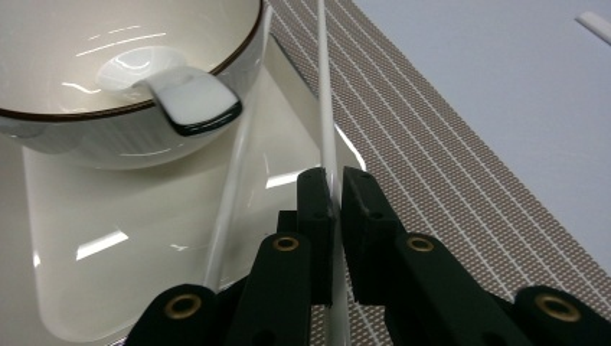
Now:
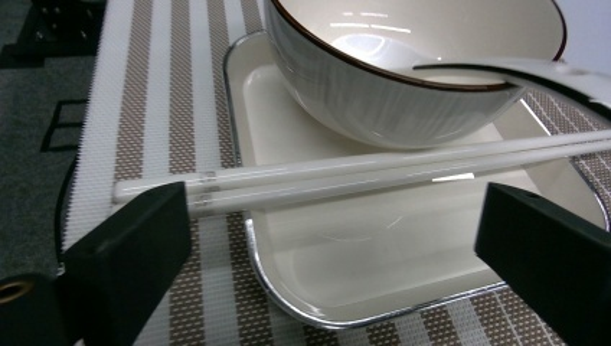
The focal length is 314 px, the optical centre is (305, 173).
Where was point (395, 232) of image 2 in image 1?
[176, 246]
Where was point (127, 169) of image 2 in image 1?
out of view
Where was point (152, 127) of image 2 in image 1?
out of view
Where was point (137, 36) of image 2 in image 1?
out of view
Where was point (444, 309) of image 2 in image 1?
hidden
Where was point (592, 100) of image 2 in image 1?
[167, 113]
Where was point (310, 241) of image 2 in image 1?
[84, 278]
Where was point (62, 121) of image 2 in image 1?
out of view
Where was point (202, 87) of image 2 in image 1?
out of view
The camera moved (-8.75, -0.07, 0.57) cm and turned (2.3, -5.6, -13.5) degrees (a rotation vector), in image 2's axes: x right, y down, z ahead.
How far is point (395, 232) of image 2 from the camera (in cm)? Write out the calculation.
Same point in image 1: (176, 246)
Lens distortion: small
Without the rotation = (176, 246) rotated by (-2.3, 5.6, 13.5) degrees = (195, 229)
Shift in x = 195 - 395 = -200 px
Pixels from centre = 195 - 305 = -110 px
Depth = (focal length * move right - pixels from centre * move ahead) / shift = (314 * (-8.75) - (-110) * 0.57) / (-200) = (-2747.5 - (-62.7)) / (-200) = -2684.8 / (-200) = 13.4 cm
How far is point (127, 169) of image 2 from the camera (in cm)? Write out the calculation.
Same point in image 1: out of view, so can't triangulate
Estimated depth: about 13.6 cm
